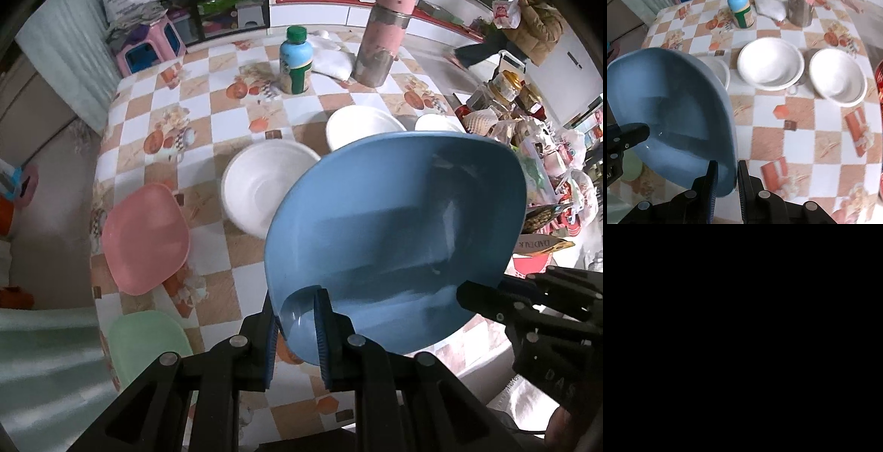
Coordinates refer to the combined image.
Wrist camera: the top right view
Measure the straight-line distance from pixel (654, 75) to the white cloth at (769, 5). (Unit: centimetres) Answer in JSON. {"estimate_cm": 37.4}
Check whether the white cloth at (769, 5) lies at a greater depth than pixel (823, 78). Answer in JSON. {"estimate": true}
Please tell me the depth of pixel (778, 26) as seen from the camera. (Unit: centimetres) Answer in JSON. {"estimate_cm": 35.3}
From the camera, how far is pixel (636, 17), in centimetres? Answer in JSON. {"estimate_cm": 135.7}
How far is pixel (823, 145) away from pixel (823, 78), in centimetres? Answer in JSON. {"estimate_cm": 13.7}
